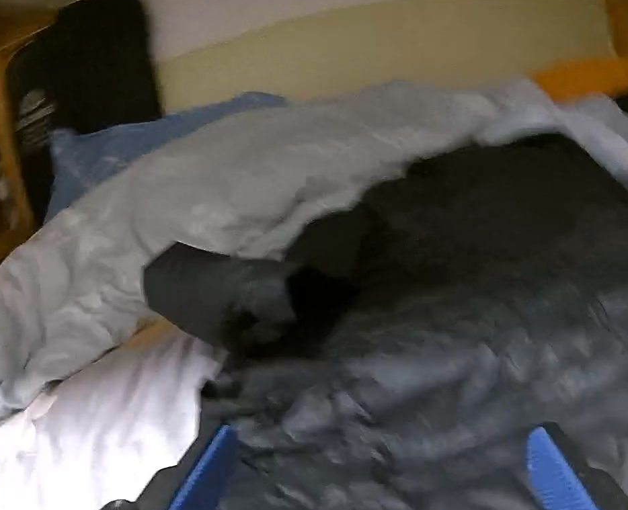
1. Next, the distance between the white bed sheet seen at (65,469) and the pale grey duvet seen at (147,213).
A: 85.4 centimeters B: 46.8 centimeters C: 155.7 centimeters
B
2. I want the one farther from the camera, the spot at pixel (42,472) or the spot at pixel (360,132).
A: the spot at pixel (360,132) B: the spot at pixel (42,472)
A
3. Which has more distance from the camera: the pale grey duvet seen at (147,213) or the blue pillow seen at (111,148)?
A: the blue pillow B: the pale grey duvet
A
